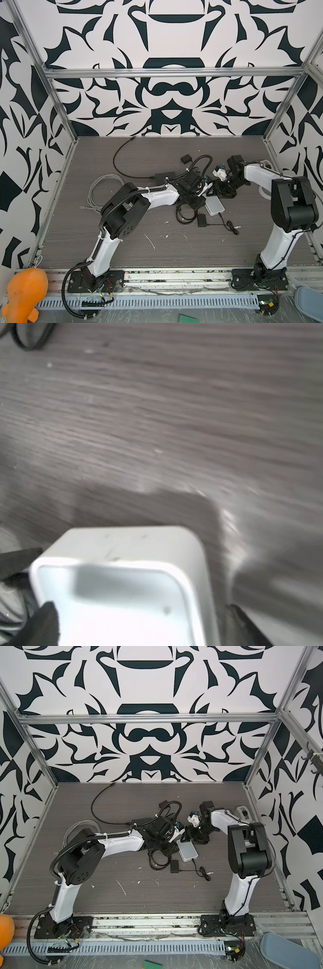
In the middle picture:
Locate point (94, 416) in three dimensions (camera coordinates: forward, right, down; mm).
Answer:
(103, -28, -26)

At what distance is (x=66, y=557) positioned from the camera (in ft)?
0.326

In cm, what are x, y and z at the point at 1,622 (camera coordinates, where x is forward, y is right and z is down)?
(19.1, -12.1, 9.7)

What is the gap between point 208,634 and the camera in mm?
94

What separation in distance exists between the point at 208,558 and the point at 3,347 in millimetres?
124

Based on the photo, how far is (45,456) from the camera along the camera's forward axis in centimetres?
12.2

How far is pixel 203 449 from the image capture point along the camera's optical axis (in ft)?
0.293

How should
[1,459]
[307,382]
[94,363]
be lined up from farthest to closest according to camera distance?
[1,459]
[94,363]
[307,382]

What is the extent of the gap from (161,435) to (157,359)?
0.079 ft

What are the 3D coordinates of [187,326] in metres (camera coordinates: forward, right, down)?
(0.077, 0.008, -0.045)

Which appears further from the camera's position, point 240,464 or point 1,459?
point 1,459

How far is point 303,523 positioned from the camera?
8.5cm

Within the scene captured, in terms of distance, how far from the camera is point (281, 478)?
83 mm

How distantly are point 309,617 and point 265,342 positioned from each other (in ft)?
0.281

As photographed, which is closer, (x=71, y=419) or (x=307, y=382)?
(x=307, y=382)

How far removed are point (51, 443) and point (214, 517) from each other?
3.13 inches

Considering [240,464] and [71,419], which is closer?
[240,464]

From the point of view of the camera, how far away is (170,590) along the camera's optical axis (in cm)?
8.8

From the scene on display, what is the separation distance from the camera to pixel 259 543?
94 millimetres

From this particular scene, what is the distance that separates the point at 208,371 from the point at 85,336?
4.8cm

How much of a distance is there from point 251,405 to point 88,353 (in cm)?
6.1

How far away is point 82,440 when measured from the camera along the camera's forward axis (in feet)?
0.359

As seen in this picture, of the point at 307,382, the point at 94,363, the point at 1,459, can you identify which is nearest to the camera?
the point at 307,382
